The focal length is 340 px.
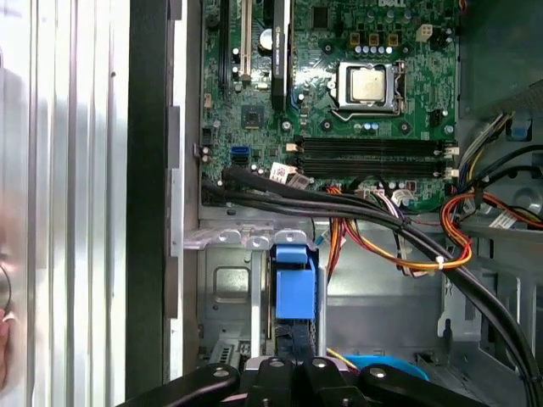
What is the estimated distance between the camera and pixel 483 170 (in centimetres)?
31.2

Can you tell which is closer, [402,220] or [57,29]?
[402,220]

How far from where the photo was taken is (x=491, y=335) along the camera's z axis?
33.0 cm

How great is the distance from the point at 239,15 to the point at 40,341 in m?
0.381

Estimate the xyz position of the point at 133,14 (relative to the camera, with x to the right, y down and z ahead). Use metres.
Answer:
(-0.068, -0.095, 0.164)

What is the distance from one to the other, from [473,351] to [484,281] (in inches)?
3.00

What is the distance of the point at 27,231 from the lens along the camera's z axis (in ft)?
1.106

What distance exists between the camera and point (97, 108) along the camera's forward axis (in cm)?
33.8

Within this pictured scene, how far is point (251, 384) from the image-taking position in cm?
10.1

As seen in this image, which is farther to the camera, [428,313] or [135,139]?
[428,313]

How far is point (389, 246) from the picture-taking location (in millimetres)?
342

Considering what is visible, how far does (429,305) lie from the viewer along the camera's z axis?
343 mm

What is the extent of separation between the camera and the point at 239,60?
1.041 ft

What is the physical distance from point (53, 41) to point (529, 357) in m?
0.482

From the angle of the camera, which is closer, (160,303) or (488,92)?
(160,303)

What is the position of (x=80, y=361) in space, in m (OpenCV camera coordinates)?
(-0.195, 0.157, 0.338)

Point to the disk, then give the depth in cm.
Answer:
(294, 289), 18.2 cm

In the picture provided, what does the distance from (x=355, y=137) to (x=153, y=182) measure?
21.9 cm
